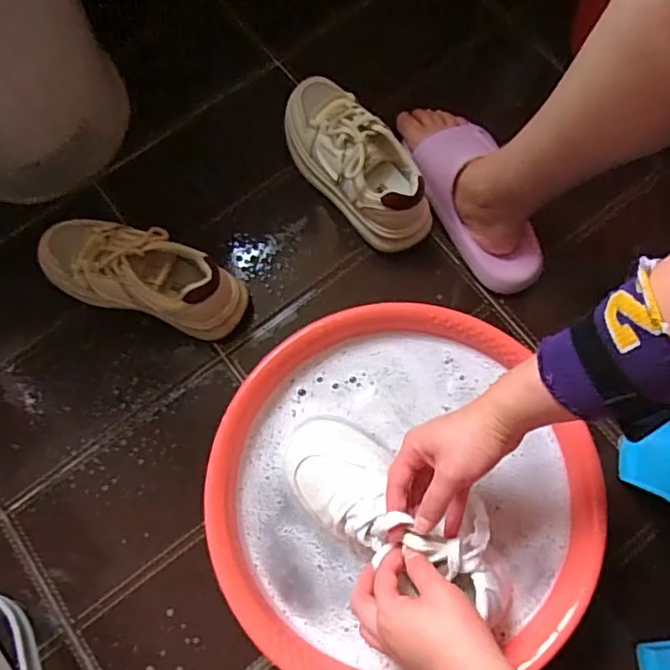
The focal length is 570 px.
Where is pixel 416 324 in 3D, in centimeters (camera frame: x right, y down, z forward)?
(8.3, -1.1, 58.3)

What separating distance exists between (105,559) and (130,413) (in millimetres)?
162

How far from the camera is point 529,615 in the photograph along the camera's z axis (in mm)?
516

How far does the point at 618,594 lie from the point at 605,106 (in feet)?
1.809

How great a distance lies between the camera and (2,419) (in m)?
0.681

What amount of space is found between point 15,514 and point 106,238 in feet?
1.079

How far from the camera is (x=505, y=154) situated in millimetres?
589

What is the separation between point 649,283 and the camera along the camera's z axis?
1.134 feet

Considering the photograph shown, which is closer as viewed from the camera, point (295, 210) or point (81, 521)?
point (81, 521)

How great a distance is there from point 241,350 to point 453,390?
0.865 feet

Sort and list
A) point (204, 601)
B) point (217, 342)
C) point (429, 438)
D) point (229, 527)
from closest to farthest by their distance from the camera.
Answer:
point (429, 438) < point (229, 527) < point (204, 601) < point (217, 342)

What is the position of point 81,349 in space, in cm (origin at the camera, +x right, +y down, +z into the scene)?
(-30.7, 1.7, 69.3)

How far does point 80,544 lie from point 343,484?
0.332 meters

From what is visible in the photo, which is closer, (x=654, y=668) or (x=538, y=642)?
(x=538, y=642)

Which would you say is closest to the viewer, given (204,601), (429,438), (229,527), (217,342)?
(429,438)

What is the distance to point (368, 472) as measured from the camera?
52.9 cm

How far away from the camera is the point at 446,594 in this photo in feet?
1.355

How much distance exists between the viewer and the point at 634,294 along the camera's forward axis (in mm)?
357

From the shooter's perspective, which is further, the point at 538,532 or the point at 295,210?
the point at 295,210

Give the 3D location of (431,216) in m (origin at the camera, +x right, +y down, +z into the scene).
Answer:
(0.116, -0.143, 0.690)

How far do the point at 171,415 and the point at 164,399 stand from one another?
20 millimetres

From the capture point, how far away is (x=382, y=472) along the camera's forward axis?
1.747 ft

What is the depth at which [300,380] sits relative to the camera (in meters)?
0.594
